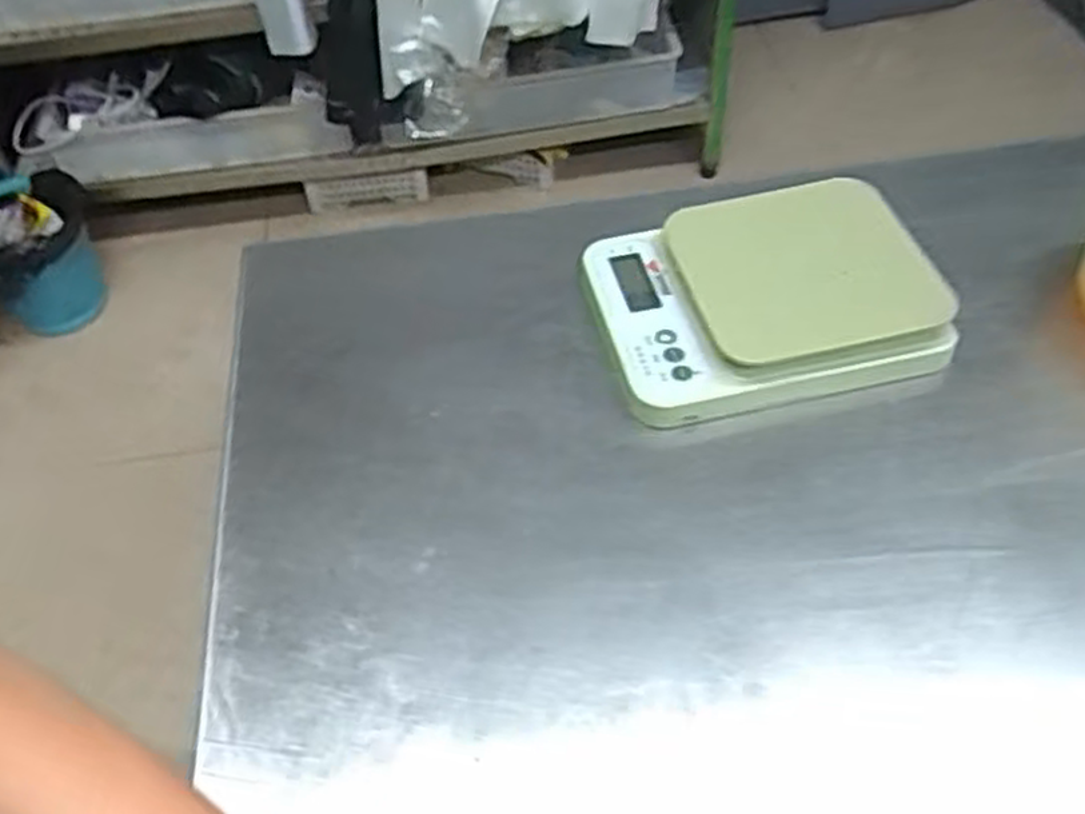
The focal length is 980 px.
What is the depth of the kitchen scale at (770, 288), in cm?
60.2
